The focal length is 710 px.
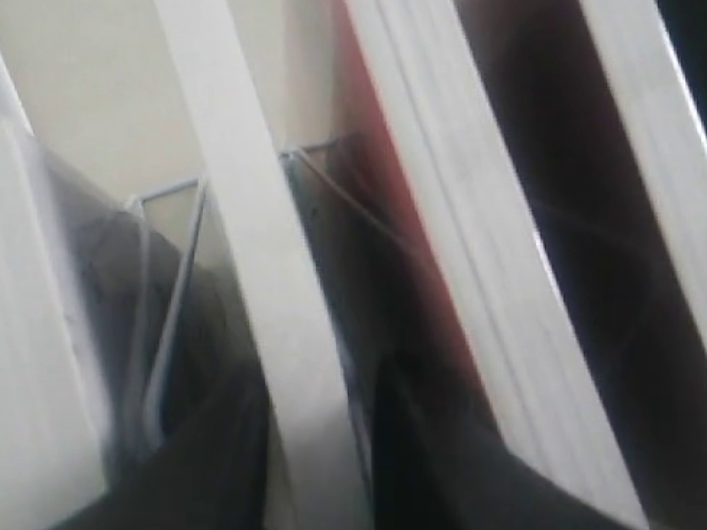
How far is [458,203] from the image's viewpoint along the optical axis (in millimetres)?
105

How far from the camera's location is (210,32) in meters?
0.11

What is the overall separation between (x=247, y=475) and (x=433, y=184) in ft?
0.16

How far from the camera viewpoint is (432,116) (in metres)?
0.11

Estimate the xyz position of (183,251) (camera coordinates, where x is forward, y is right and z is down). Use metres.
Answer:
(0.312, -0.075, -0.006)

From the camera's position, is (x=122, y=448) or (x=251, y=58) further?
(x=251, y=58)

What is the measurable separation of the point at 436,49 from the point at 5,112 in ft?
0.92

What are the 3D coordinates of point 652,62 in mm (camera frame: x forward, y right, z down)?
(110, 45, -30)

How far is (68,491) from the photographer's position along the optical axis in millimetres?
101

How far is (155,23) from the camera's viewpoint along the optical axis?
331 mm

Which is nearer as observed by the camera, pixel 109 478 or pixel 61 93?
pixel 109 478

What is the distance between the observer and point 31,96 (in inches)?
12.85

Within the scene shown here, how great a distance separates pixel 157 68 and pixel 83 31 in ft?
0.13

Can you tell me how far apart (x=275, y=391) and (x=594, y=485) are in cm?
4.7

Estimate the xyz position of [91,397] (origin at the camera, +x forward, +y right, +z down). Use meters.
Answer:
(0.106, -0.039, 0.020)

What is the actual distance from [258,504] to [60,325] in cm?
4.1

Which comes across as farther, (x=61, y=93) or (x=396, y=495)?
(x=61, y=93)

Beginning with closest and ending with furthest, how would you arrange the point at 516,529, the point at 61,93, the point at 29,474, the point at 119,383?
1. the point at 516,529
2. the point at 29,474
3. the point at 119,383
4. the point at 61,93

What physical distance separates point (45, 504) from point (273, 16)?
0.27m

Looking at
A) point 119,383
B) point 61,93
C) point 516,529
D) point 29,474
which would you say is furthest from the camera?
point 61,93

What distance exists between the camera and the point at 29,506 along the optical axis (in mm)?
101

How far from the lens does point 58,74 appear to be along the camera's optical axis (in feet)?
1.07

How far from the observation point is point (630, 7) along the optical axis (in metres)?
0.11
